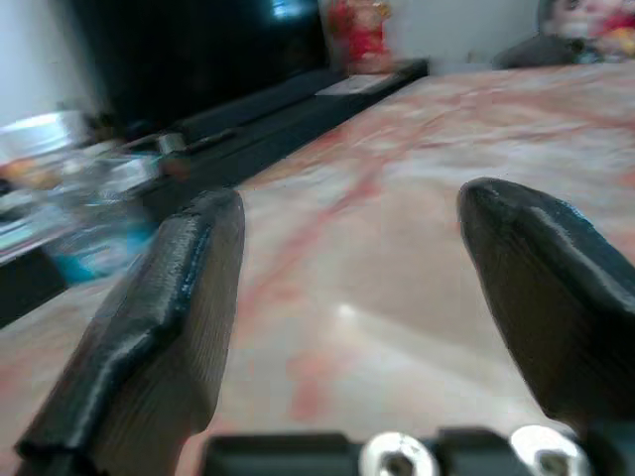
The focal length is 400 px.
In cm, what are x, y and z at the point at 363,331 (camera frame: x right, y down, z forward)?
(2.6, 5.9, 22.7)

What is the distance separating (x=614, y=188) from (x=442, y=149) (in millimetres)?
168

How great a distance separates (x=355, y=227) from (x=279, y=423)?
17.4 centimetres

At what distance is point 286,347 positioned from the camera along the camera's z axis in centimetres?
22.9

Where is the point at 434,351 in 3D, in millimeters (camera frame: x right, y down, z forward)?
(60, 64, 205)

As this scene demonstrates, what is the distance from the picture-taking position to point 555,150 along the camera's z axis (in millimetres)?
377

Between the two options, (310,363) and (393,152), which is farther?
(393,152)

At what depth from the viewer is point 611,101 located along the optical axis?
0.458 m

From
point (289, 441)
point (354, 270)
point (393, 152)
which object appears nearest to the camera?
point (289, 441)

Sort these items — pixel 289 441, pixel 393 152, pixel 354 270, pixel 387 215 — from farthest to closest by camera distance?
pixel 393 152
pixel 387 215
pixel 354 270
pixel 289 441

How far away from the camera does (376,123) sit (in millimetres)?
568

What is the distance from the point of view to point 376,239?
12.04 inches

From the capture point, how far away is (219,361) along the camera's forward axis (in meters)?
0.074

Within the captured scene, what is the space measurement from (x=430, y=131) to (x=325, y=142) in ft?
0.446

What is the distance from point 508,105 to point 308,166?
0.905 feet

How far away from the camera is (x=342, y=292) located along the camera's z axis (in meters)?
0.260

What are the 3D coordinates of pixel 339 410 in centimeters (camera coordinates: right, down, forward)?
(1.1, 8.6, 18.7)

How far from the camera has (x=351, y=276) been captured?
10.73 inches

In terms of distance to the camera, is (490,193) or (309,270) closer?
(490,193)

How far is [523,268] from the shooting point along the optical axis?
0.229ft

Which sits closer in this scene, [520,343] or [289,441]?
[289,441]
